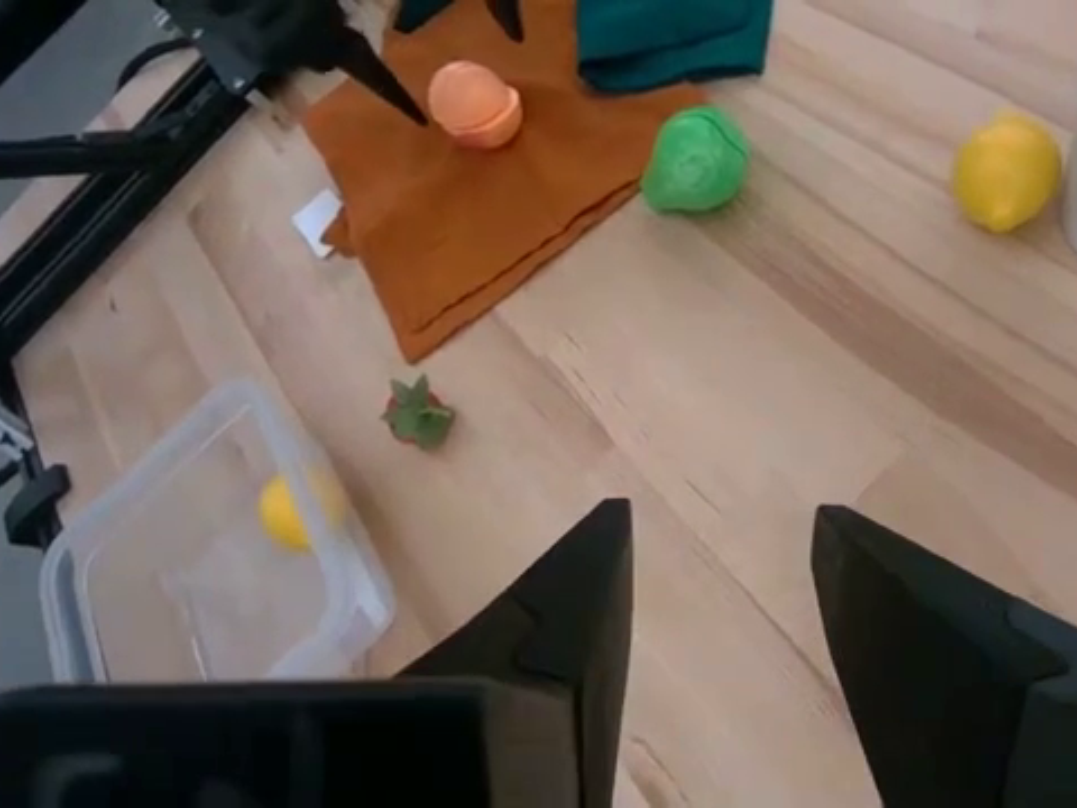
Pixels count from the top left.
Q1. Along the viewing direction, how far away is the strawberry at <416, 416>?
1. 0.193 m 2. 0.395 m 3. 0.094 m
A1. 2.

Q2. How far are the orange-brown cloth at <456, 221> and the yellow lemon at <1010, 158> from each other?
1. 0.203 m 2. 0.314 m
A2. 2.

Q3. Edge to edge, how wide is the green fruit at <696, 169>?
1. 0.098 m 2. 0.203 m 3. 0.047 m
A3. 3.

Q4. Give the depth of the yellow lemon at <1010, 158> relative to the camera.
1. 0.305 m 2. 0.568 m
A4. 1.

